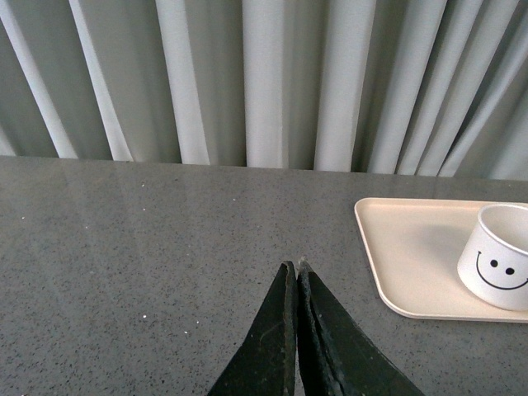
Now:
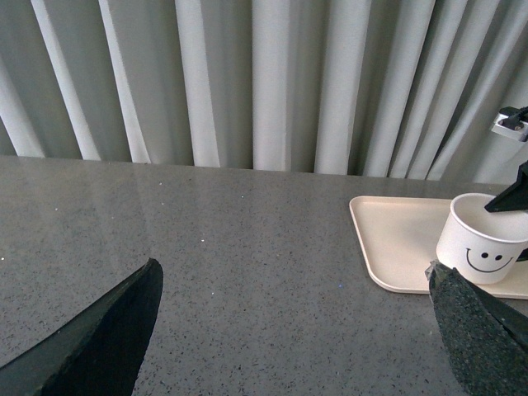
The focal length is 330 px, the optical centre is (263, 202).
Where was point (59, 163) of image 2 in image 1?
[32, 162]
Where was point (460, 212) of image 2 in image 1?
[490, 222]
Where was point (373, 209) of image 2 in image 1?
[382, 214]
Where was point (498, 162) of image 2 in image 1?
[518, 157]
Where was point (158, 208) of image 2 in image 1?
[139, 214]
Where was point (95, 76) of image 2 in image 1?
[65, 64]
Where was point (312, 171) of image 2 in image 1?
[311, 167]
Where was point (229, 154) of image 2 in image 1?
[220, 150]
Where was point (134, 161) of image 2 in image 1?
[115, 158]
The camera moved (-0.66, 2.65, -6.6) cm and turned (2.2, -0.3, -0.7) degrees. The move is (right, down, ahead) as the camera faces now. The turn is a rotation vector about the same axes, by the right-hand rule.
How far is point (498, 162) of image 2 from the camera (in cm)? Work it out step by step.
In image 1: (518, 157)
Lens distortion: small
Corrected for the turn = (518, 157) rotated by (-2.2, 0.3, 0.7) degrees = (520, 173)
Disparity in x = 520 - 498 = 22 px
Pixels from centre = 520 - 263 = 257 px
Depth = (focal length · move right - pixels from centre · move ahead) / disparity = (330 · (-0.66) - 257 · (-6.6)) / 22 = (-217.8 - (-1696.2)) / 22 = 1478.4 / 22 = 67.2 cm
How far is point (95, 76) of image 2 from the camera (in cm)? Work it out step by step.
In image 1: (65, 64)
Lens distortion: small
Corrected for the turn = (65, 64) rotated by (-2.2, 0.3, 0.7) degrees = (72, 77)
Disparity in x = 72 - 95 = -23 px
Pixels from centre = 72 - 263 = -191 px
Depth = (focal length · move right - pixels from centre · move ahead) / disparity = (330 · (-0.66) - (-191) · (-6.6)) / (-23) = (-217.8 - 1260.6) / (-23) = -1478.4 / (-23) = 64.3 cm
